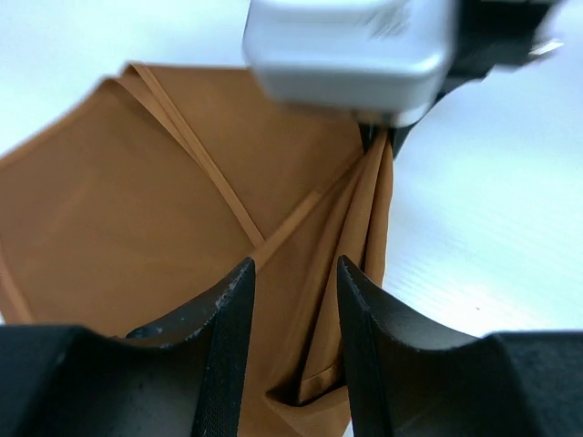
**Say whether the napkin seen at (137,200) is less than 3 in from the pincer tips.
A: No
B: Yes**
A

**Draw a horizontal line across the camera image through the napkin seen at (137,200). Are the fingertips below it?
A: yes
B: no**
A

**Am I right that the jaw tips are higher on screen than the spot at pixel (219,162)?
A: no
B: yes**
A

